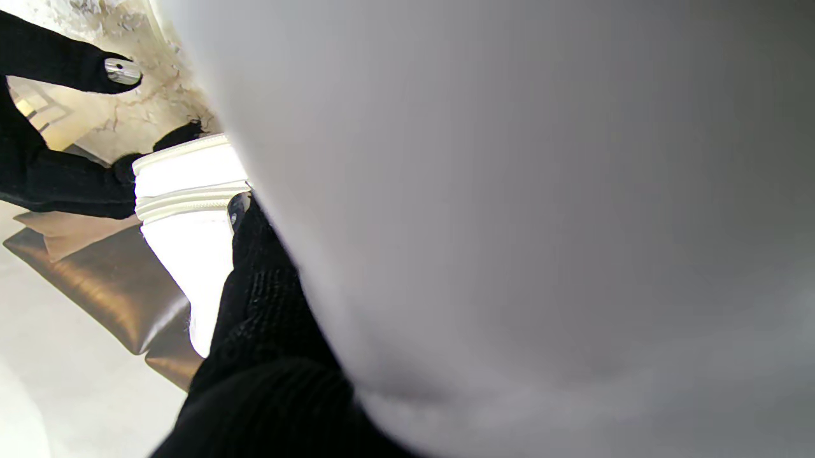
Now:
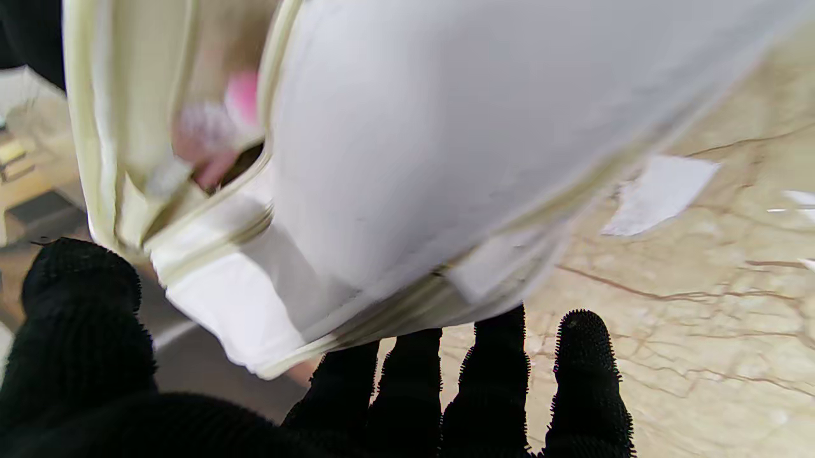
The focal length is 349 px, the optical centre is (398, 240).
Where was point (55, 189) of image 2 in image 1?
[76, 145]
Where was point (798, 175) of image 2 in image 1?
out of view
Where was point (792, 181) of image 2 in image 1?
out of view
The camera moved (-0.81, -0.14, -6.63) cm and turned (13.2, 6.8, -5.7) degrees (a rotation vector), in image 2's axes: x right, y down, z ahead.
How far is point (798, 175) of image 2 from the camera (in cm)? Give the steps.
In image 1: out of view, so can't triangulate
Depth by eye ≈ 13.5 cm
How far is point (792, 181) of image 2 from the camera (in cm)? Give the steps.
In image 1: out of view, so can't triangulate
Depth by eye ≈ 13.7 cm
